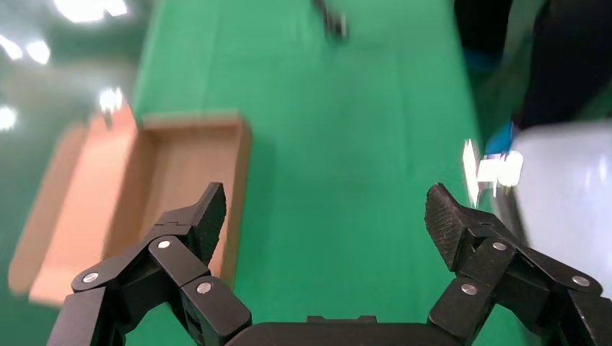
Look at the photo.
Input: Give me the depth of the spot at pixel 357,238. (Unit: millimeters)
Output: Close to 420 mm.
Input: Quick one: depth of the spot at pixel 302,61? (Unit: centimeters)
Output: It's 53.2 cm away.
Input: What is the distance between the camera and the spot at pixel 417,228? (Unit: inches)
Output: I'd say 16.2 in.
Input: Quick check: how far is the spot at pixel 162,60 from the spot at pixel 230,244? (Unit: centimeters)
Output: Straight line: 38.5 cm.
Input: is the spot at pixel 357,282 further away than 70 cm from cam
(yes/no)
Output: no
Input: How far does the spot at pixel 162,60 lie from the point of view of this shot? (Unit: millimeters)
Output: Somewhere near 586 mm.
